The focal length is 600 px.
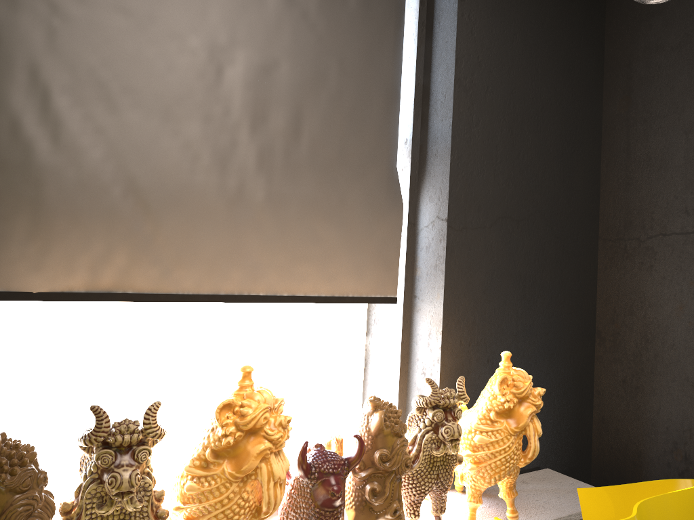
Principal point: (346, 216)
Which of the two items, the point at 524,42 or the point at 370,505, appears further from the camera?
the point at 524,42

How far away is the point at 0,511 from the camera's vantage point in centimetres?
130

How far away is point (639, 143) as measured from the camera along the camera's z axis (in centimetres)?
310

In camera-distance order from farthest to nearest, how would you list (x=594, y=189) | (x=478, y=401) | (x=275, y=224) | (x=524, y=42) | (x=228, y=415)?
(x=594, y=189) > (x=524, y=42) > (x=275, y=224) > (x=478, y=401) > (x=228, y=415)

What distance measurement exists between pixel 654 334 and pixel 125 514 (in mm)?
2530

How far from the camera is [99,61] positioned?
6.75 ft

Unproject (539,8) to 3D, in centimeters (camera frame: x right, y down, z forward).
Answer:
(97, -105, 302)

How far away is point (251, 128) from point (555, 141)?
5.25 ft

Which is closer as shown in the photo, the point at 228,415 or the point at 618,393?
the point at 228,415

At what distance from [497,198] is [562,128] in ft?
2.03

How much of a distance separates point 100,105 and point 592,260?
2.52 metres

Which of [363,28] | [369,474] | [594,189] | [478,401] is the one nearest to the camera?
[369,474]

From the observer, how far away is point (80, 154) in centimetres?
201

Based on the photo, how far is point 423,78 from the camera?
286 centimetres

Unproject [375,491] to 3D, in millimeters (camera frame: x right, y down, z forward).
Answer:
(88, 863, 1877)

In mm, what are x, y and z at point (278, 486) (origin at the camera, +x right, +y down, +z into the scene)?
(-187, 733, 1626)

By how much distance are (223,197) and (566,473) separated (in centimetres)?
224

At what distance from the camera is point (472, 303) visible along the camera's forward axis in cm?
272

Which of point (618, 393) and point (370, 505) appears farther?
point (618, 393)

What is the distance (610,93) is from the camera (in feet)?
10.7

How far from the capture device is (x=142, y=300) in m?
2.13

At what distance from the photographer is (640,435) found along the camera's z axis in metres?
2.97

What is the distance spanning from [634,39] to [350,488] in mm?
2670
